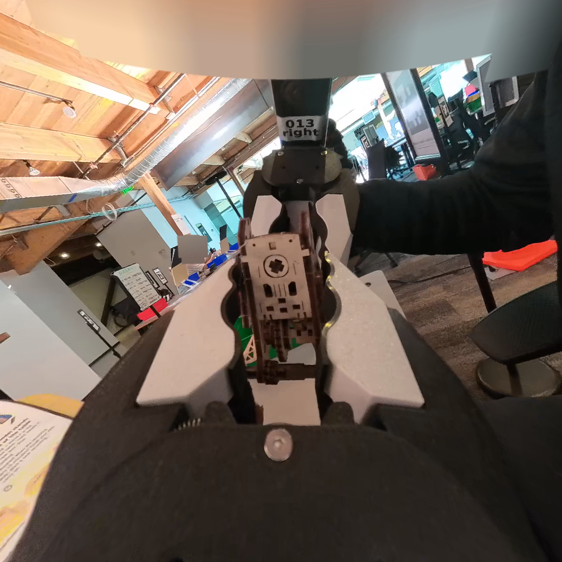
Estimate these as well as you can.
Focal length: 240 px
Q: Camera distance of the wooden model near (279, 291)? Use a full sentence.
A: From the lens, the wooden model near (279, 291) is about 11.7 cm away.
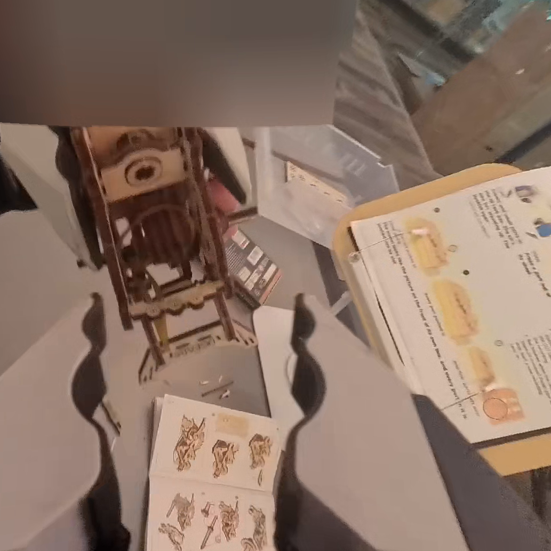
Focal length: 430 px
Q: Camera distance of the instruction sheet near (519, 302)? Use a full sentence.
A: From the lens, the instruction sheet near (519, 302) is about 52.3 cm away.
